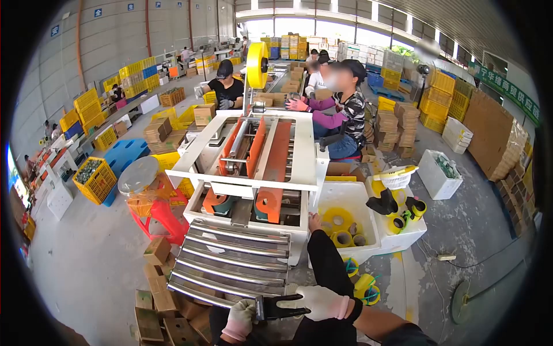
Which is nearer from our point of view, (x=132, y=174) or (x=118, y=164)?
(x=132, y=174)

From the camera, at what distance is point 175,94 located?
3.557 m

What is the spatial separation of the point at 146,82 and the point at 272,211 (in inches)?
230.39

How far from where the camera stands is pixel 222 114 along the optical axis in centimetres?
91.7

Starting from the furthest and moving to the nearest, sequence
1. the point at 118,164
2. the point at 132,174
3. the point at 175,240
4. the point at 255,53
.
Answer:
the point at 118,164, the point at 175,240, the point at 132,174, the point at 255,53

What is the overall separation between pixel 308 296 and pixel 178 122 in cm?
218.3

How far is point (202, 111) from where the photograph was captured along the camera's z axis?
57.07 inches

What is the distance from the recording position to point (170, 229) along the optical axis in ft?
3.128

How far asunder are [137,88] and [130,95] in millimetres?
306

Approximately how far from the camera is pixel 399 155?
2021 mm

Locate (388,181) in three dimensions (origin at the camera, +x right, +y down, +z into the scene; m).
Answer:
(0.695, 0.089, 0.967)

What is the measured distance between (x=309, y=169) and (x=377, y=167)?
1560 millimetres

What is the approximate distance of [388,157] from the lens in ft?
6.578

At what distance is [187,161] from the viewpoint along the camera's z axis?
632 mm

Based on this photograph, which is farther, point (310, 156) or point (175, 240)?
point (175, 240)

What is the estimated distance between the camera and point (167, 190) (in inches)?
36.74

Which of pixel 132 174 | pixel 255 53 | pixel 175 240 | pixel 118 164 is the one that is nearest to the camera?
pixel 255 53

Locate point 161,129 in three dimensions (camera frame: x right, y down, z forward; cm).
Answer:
(-122.4, -39.4, 151.2)

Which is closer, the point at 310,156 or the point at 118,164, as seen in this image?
the point at 310,156

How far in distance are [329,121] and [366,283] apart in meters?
1.140

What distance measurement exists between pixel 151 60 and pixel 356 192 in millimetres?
7108

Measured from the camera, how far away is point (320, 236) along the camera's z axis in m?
0.759

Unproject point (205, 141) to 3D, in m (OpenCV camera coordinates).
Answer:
(-0.333, -0.118, 0.738)
